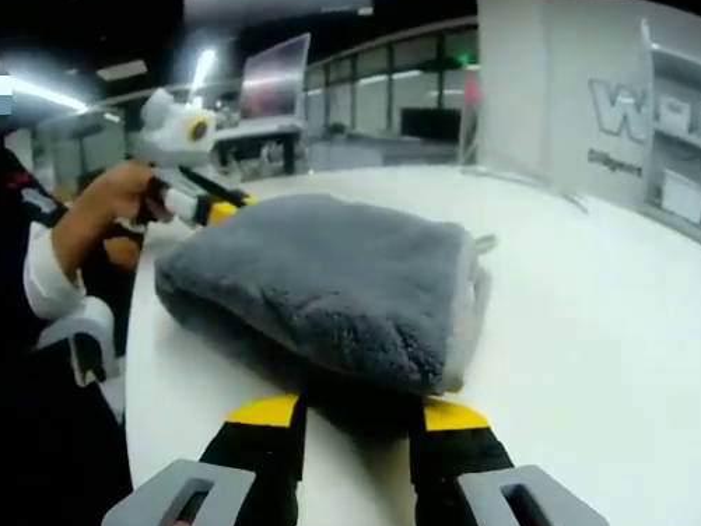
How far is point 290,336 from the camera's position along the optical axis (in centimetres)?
11.6

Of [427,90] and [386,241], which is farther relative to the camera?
[427,90]

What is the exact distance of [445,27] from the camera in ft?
9.044

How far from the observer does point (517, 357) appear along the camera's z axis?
161 millimetres

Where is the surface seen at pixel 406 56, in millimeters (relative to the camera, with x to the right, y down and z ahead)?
(792, -2909, 3415)

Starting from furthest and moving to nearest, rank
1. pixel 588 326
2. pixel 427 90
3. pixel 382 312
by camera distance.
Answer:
pixel 427 90 > pixel 588 326 > pixel 382 312

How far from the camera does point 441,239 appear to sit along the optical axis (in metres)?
0.153

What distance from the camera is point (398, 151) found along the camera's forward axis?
229.9 centimetres

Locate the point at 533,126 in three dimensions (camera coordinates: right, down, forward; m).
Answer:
(1.585, -1.179, 2.023)

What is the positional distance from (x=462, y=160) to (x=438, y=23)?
209.2 centimetres

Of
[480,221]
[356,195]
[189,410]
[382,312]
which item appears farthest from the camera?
[356,195]

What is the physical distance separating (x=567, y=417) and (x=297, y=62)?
81.2 cm

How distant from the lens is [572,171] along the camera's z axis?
197.6 centimetres

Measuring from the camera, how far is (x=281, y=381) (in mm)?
149

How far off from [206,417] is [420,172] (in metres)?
0.802

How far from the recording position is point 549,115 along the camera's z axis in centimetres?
190.2

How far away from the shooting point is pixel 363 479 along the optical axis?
0.099 m

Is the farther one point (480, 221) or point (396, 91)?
point (396, 91)

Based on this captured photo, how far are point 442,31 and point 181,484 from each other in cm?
427.8

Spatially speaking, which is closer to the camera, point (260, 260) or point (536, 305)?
point (260, 260)

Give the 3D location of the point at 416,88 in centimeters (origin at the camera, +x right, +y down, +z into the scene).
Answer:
(90.1, -238.0, 350.5)

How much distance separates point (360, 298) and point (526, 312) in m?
0.165

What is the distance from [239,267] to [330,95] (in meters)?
5.469
